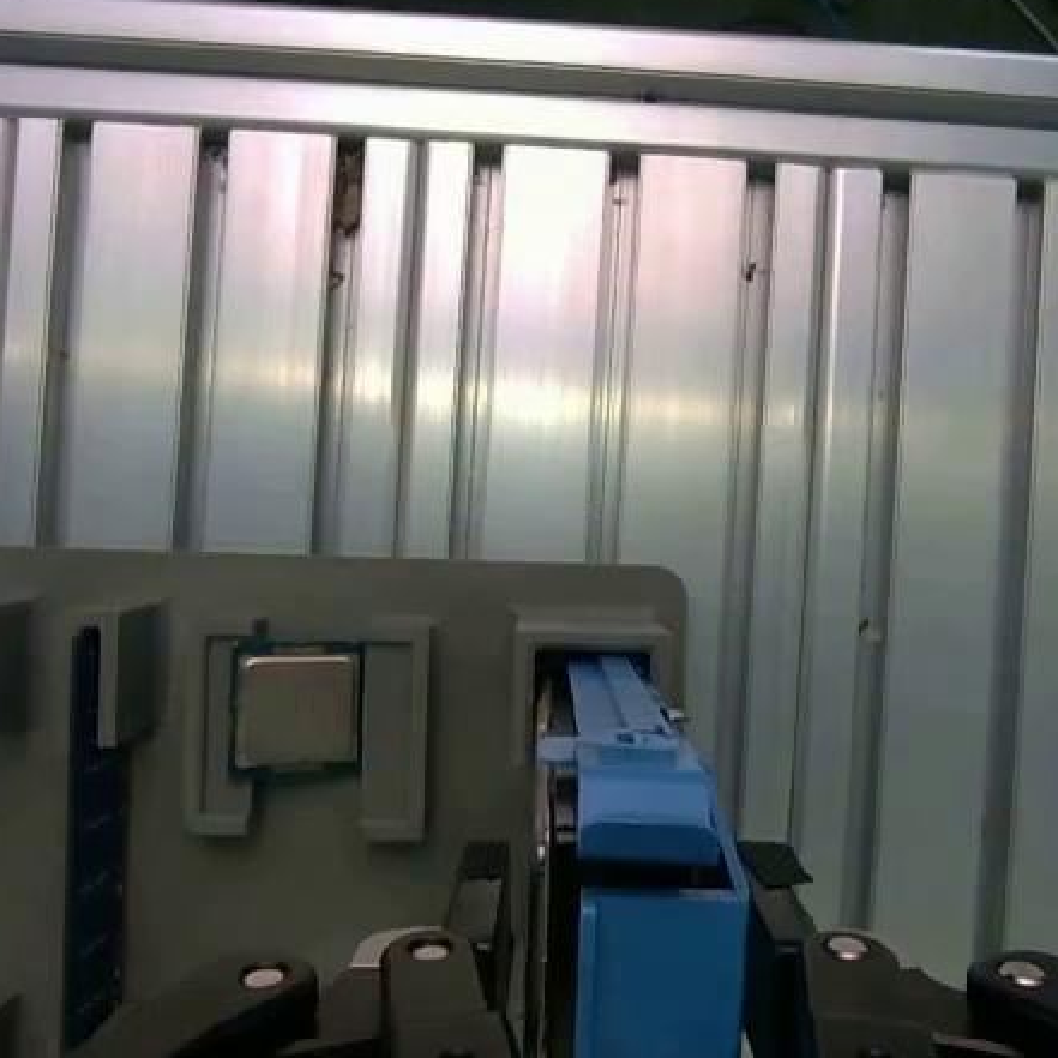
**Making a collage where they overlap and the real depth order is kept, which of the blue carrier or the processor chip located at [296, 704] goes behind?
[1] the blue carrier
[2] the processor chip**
2

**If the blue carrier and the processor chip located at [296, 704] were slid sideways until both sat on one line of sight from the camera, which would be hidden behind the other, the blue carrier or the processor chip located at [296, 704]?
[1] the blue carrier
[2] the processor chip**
2

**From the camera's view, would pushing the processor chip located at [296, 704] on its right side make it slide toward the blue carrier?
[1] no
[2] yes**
1

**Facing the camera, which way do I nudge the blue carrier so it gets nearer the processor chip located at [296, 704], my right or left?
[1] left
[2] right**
2

